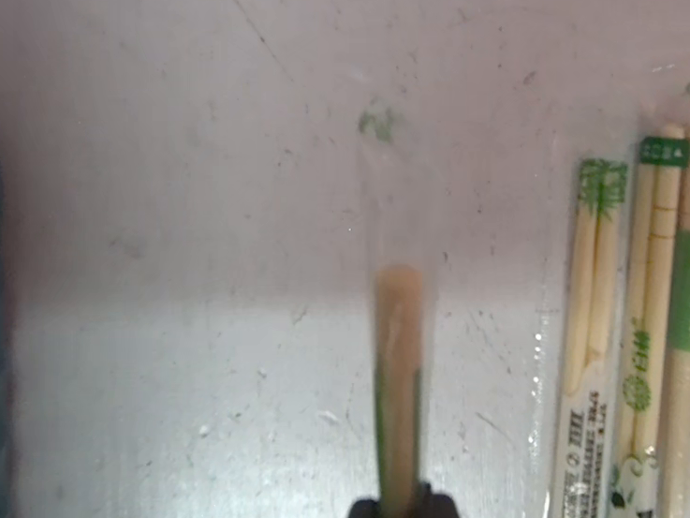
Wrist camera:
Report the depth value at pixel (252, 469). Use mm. Maybe 163 millimetres.
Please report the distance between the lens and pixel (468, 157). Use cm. 14.9 centimetres, roughly.
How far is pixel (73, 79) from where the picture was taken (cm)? It's about 14.7 centimetres away.
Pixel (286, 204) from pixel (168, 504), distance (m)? That's roughly 0.073 metres.
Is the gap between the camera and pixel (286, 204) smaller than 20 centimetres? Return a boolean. True
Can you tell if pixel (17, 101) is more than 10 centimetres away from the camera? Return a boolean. True
